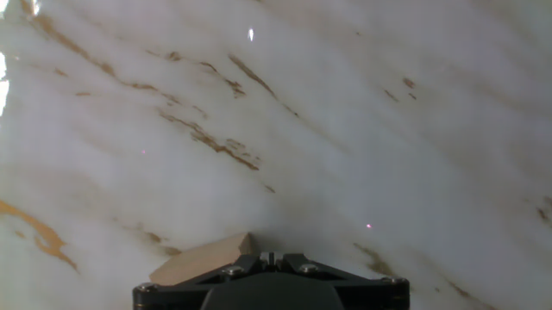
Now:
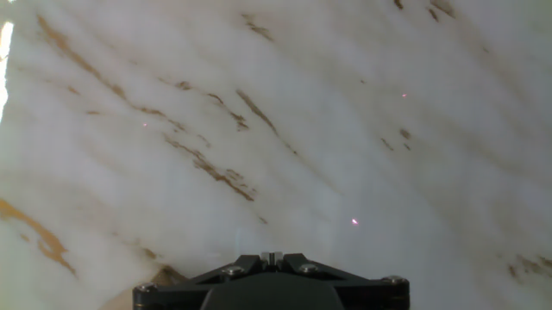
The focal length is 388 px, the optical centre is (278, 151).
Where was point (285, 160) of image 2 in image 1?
[287, 123]
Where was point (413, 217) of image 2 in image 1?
[428, 168]
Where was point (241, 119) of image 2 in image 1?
[237, 85]
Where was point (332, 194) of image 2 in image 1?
[340, 153]
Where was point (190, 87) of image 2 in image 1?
[180, 57]
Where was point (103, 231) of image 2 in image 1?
[103, 217]
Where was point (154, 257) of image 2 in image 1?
[159, 240]
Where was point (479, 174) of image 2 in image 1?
[491, 116]
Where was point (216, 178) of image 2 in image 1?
[217, 150]
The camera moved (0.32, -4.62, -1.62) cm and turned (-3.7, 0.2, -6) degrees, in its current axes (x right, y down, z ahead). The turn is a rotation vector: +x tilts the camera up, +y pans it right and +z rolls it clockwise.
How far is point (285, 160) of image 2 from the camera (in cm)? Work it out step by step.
Same point in image 1: (287, 123)
Lens distortion: small
Without the rotation = (287, 123) rotated by (3.7, -0.2, 6) degrees = (290, 99)
Disparity in y = 99 - 160 = -61 px
Pixels from centre = 99 - 151 = -52 px
Depth = (focal length * move down - pixels from centre * move ahead) / disparity = (388 * (-4.62) - (-52) * (-1.62)) / (-61) = (-1792.56 - 84.24) / (-61) = -1876.8 / (-61) = 30.8 cm
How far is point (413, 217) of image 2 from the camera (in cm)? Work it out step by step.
Same point in image 1: (428, 168)
Lens distortion: small
Without the rotation = (428, 168) rotated by (3.7, -0.2, 6) degrees = (425, 158)
Disparity in y = 158 - 217 = -59 px
Pixels from centre = 158 - 151 = 7 px
Depth = (focal length * move down - pixels from centre * move ahead) / disparity = (388 * (-4.62) - 7 * (-1.62)) / (-59) = (-1792.56 - (-11.34)) / (-59) = -1781.22 / (-59) = 30.2 cm
